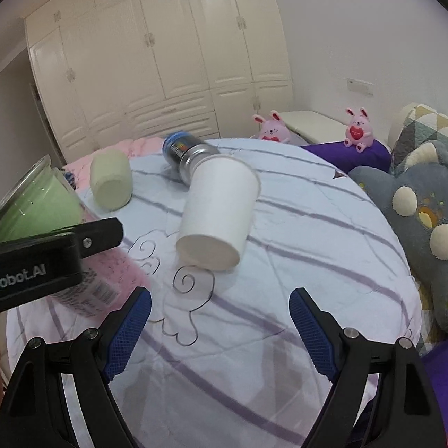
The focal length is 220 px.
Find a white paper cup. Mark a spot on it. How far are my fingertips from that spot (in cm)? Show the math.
Where the fingertips would meet: at (220, 294), depth ≈ 12.9 cm
White paper cup: at (219, 215), depth ≈ 16.0 cm
Ahead = object depth - fingertip depth = 16.0 - 12.9 = 3.1 cm
Right of the fingertips ≈ -0.1 cm
Down from the fingertips ≈ -5.1 cm
Total distance = sqrt(ahead^2 + right^2 + down^2) = sqrt(3.1^2 + (-0.1)^2 + (-5.1)^2) = 6.0 cm
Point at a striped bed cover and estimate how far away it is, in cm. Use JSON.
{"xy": [310, 240], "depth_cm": 18.7}
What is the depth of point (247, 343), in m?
0.13
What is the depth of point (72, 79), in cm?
120.8
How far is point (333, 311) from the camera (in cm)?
13.2
